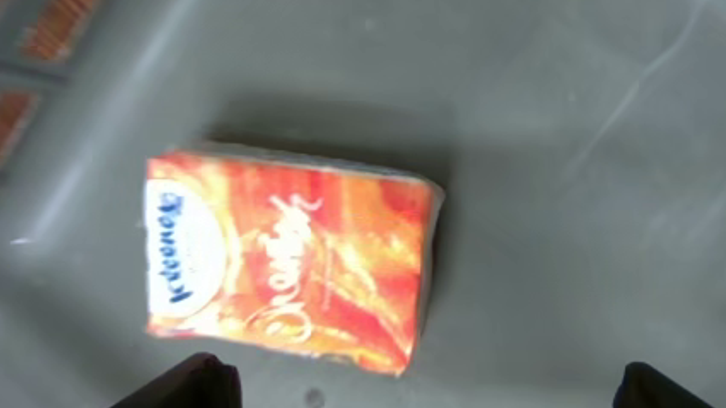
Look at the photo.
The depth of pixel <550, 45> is 14.8 cm.
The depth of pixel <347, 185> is 14.0 cm.
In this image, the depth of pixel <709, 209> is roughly 14.3 cm.
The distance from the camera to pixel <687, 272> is 14.6 cm.
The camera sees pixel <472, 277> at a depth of 16.1 cm.
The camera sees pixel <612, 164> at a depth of 14.8 cm.
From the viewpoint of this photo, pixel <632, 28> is 14.2 cm away.
